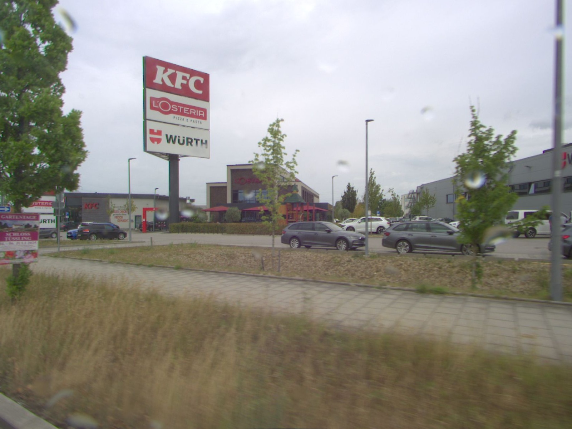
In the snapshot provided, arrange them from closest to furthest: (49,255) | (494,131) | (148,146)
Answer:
(494,131), (49,255), (148,146)

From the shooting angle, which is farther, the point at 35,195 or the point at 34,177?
the point at 35,195

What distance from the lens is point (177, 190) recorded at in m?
43.8

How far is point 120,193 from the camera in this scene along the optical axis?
6136 cm

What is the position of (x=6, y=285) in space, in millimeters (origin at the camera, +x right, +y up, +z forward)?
(-5989, -1470, 7456)

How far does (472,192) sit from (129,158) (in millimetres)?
23187

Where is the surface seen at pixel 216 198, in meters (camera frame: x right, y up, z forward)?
(-10.93, 2.32, 55.20)

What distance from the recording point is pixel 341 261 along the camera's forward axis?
15775 mm

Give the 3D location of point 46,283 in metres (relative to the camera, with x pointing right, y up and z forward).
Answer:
(-5.36, -1.49, 7.79)

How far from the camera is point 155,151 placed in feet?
134

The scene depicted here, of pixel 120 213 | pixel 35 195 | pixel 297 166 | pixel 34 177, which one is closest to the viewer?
pixel 34 177

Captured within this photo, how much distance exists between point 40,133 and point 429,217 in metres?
56.6

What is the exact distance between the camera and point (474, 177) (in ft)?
31.6

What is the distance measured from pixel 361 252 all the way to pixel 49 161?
13.1 m

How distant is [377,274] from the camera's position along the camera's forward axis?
14203mm

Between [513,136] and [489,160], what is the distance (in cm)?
107

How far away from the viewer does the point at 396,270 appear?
46.4 ft

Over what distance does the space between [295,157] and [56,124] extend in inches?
338

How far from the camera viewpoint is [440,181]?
52.0m

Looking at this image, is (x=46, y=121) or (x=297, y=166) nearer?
(x=46, y=121)

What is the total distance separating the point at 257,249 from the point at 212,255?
3228mm

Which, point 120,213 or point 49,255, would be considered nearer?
point 49,255

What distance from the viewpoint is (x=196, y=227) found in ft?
139
